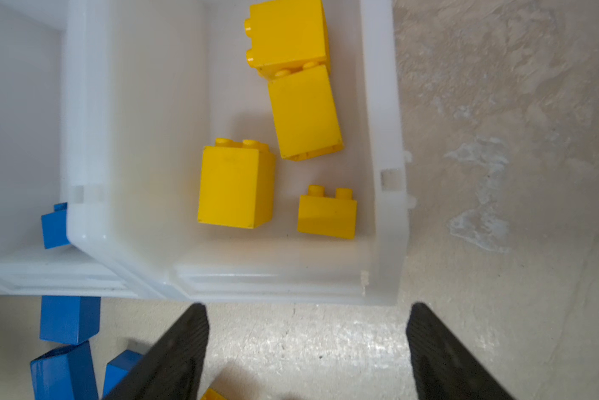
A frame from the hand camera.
Q1. Numbering them 1 and 2 from the left in this photo, which gets number 1, the blue lego @ (64, 386) or the yellow brick @ (285, 26)?
A1. the blue lego

Q2. With y measured upward from the image's bottom edge, is the y of the yellow brick @ (285, 26) less than the y of the yellow block @ (237, 180)?
A2. no

Q3. If this photo were printed on thin paper, held up to a light and viewed from the back, on which side would the blue lego @ (64, 386) be: left or right?
A3. right

Q4. When handing tools across in bottom-to-top image order, which of the yellow brick @ (285, 26) or the blue lego @ (64, 386) passes over last?
A4. the yellow brick

Q5. Scrolling through this picture from its upper end, which of the yellow block @ (237, 180) or the blue lego @ (64, 386) do you come across first?
A5. the yellow block

